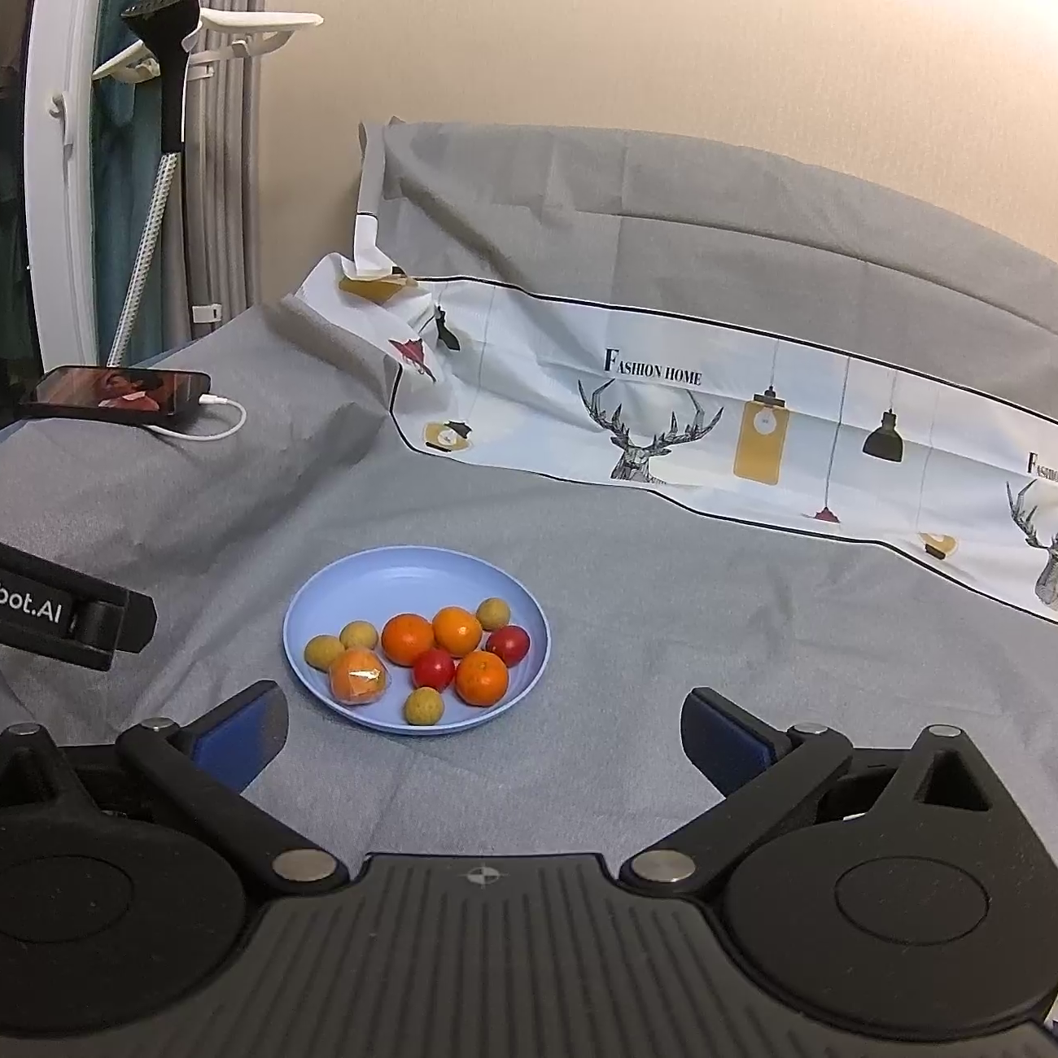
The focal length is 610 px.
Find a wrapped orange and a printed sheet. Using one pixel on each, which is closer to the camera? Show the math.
Wrapped orange: at (359, 676), depth: about 37.9 cm
Printed sheet: at (776, 424), depth: about 68.3 cm
Compare the depths: 37.9 < 68.3
Closer to the camera: wrapped orange
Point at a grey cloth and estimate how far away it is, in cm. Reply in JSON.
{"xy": [654, 733], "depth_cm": 39.7}
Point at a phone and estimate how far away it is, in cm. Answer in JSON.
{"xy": [117, 391], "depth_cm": 39.8}
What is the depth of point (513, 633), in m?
0.437
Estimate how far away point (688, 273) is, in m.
0.654
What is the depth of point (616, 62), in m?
0.662
